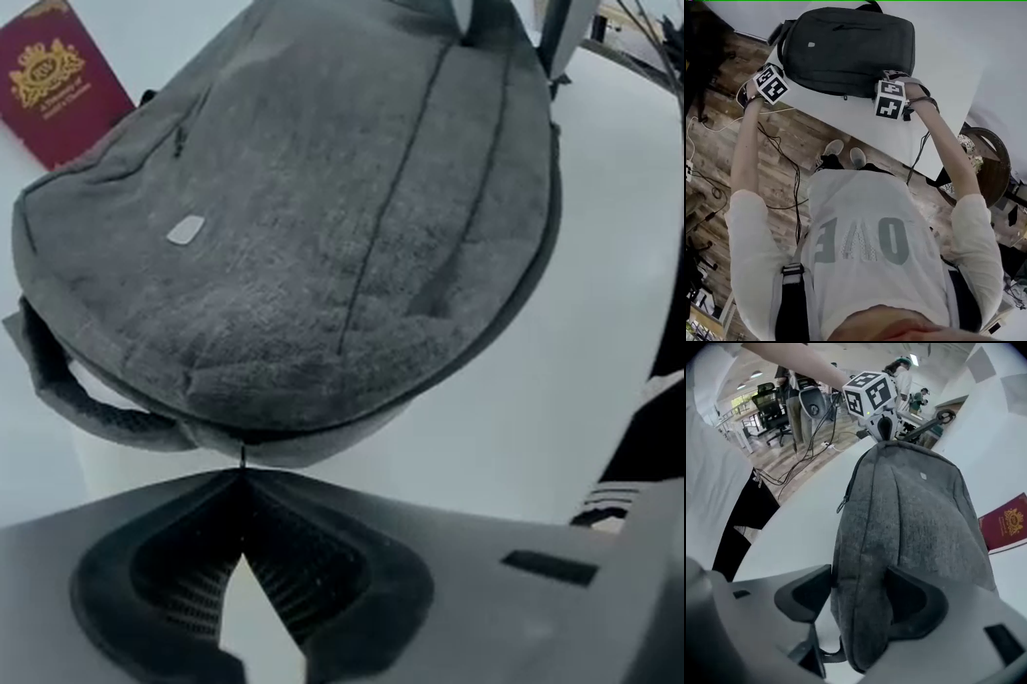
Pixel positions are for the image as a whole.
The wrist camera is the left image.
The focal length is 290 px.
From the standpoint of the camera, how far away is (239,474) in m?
0.097

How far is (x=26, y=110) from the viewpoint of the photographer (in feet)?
0.523

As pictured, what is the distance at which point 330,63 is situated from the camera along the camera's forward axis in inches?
5.08

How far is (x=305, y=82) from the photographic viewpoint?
135 mm

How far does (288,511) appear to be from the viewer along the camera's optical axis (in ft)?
0.261

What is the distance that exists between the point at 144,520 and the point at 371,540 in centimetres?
5.5

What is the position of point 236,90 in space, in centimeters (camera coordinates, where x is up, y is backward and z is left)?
(17.3, -15.3, 5.9)

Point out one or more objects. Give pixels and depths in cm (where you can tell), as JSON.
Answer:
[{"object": "carry handle", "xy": [77, 396]}, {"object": "red booklet", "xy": [48, 80], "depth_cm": 16.0}]

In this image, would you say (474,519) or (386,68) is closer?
(474,519)

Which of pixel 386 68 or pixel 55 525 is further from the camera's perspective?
pixel 386 68

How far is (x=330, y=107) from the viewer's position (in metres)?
0.134

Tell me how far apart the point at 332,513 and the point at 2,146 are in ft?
1.740

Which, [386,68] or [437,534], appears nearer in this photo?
[437,534]

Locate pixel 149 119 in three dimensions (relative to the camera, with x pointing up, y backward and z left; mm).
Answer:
(202, -181, 155)

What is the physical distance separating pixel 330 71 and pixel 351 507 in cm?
20.0

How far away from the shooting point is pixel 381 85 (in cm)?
12.4

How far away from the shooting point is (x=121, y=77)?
0.832 feet

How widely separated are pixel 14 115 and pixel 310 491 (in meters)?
0.500
